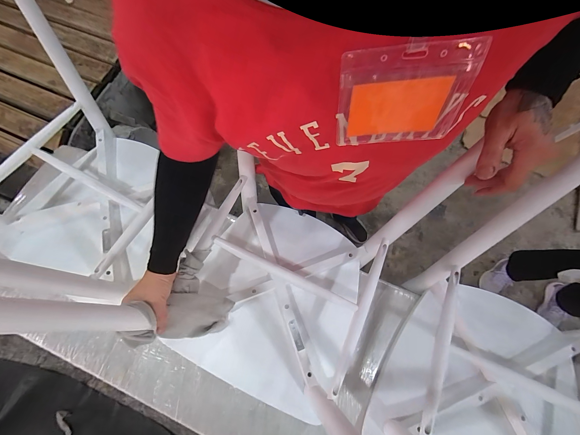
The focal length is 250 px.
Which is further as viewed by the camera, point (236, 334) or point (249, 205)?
point (249, 205)

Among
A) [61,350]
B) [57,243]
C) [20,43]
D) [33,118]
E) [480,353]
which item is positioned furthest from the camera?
[20,43]

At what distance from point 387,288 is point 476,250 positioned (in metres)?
0.239

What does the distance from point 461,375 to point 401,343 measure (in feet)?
0.441

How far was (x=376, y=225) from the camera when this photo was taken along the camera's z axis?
1.437 meters

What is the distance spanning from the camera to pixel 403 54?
0.596 ft

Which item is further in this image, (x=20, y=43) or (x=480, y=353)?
(x=20, y=43)

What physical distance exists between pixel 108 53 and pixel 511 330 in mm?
1681

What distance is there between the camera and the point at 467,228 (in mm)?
1414

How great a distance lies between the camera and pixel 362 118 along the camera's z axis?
0.226 meters

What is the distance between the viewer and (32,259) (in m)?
0.706

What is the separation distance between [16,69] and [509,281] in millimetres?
2446

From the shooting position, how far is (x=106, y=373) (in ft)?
2.046

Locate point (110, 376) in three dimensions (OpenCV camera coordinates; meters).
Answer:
(-0.448, 0.397, 0.621)

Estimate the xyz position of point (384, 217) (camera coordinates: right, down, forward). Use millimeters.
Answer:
(557, -1, 1476)

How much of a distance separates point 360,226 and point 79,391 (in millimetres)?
1648

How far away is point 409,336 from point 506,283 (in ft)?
3.378

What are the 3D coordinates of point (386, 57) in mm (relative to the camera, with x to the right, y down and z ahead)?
(71, -118, 183)

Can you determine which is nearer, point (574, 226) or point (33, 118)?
point (33, 118)

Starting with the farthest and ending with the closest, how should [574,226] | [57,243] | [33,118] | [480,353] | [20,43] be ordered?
[574,226] → [20,43] → [33,118] → [57,243] → [480,353]

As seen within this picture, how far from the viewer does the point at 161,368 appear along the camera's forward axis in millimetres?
617

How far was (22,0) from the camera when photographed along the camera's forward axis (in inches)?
20.26

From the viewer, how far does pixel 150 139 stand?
1.085 meters
